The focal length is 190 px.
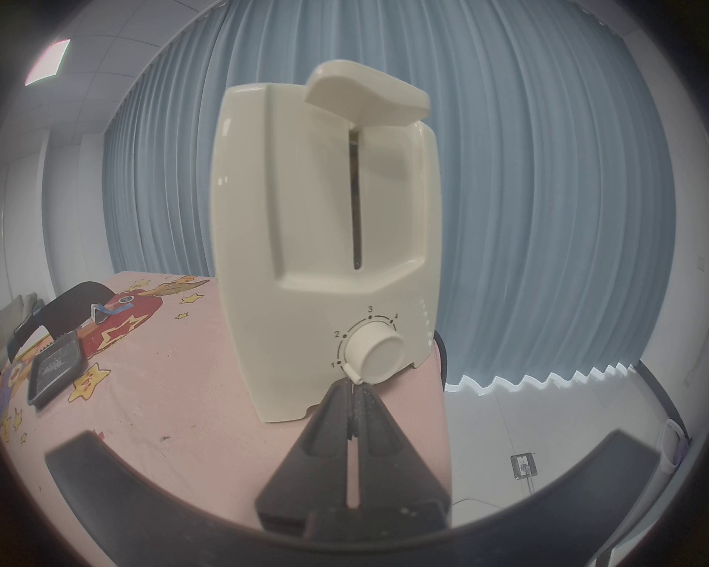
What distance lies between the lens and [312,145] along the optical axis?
2.51 inches

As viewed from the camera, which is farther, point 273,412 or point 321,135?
point 273,412

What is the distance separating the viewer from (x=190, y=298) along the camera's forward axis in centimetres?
25.6

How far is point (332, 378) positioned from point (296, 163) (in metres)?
0.097

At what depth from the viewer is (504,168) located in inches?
21.35

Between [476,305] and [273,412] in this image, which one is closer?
[273,412]

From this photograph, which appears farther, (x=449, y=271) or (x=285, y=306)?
(x=449, y=271)

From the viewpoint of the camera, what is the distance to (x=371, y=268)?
3.61 inches

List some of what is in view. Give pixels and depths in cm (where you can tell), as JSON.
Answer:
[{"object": "dial", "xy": [373, 352], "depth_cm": 8.4}, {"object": "lever", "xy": [366, 95]}]

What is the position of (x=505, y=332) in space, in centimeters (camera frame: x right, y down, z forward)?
(69.0, 22.2, 72.3)

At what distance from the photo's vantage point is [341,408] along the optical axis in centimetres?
6.9

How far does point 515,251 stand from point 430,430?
842mm

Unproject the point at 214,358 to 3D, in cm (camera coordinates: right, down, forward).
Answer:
(-12.1, 6.5, 13.6)

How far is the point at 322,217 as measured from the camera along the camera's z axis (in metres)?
0.075

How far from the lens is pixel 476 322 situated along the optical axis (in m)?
0.774

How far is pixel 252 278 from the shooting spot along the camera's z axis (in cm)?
6.6

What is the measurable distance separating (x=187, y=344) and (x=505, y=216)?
935mm

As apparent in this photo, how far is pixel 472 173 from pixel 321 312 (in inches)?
31.56
